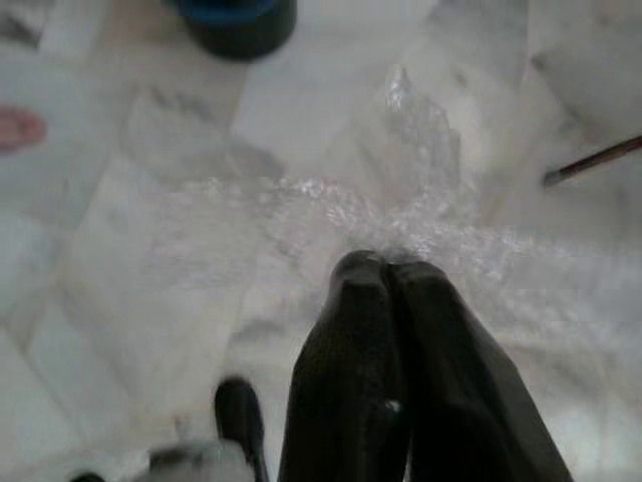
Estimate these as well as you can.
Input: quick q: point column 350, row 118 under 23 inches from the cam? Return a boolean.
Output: False
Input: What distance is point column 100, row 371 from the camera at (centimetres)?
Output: 68.6 centimetres
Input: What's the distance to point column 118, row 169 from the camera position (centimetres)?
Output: 76.7 centimetres
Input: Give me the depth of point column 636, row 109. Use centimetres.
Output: 84.5 centimetres
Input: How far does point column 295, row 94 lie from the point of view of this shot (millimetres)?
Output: 808 millimetres
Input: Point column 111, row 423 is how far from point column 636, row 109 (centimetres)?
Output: 117.3 centimetres
